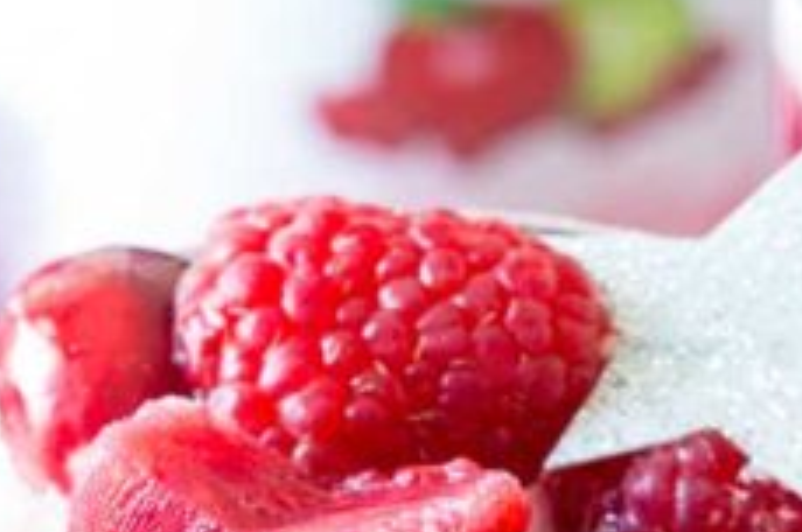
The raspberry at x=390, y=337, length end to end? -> 2.7 cm
